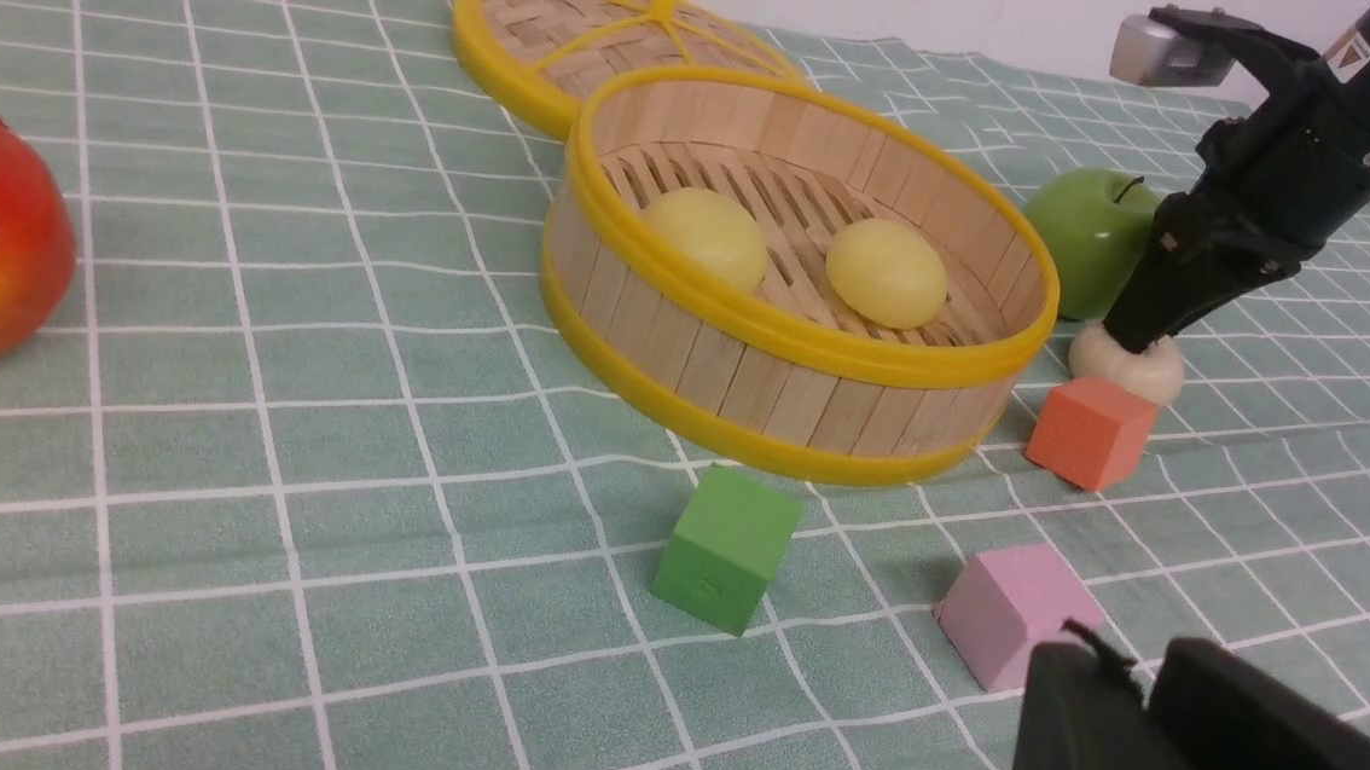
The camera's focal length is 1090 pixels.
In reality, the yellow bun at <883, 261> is 2.2 inches wide.
